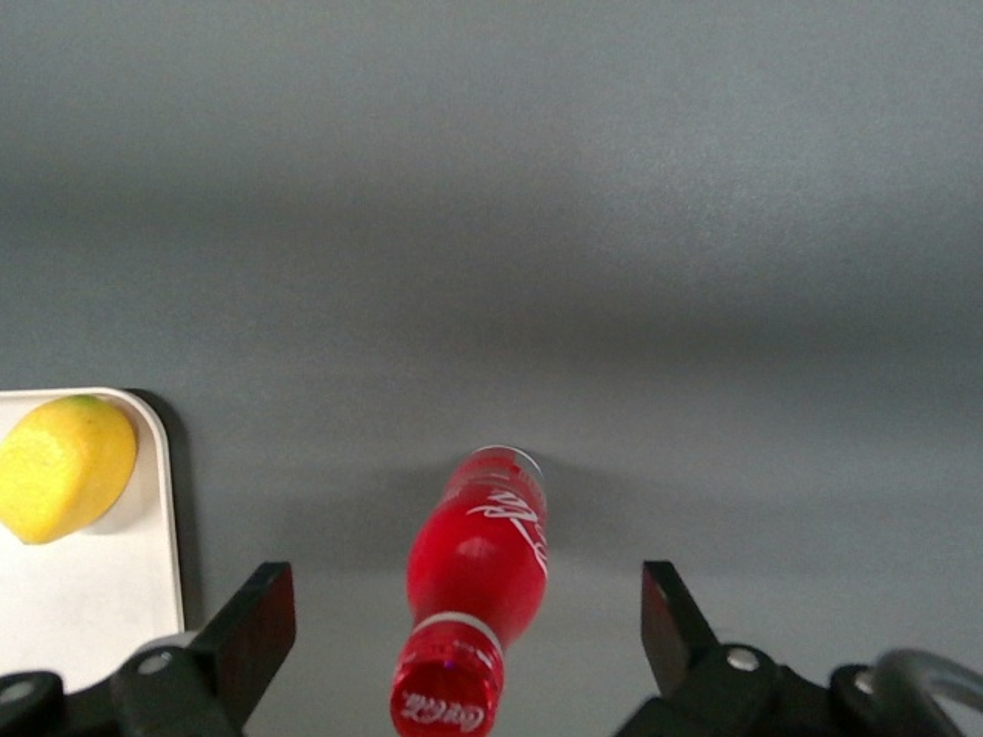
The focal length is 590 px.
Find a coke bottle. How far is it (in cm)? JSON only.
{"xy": [473, 567], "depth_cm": 17.9}
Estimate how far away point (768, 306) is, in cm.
30.5
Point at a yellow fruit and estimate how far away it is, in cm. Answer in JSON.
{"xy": [62, 465], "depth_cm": 27.9}
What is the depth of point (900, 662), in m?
0.20
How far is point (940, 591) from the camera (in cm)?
30.9
